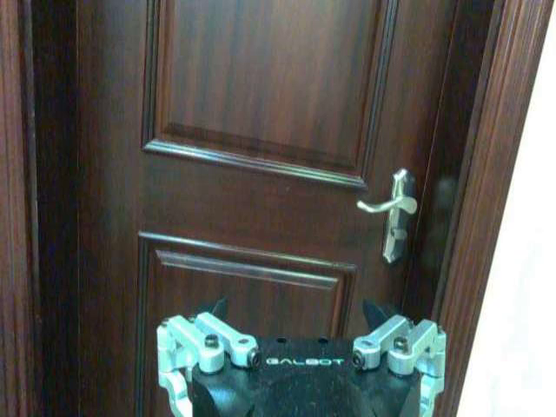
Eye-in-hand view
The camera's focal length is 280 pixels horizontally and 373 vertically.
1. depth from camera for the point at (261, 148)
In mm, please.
574 mm
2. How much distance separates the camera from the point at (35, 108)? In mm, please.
459 mm
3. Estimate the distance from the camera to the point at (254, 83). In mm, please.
552 mm
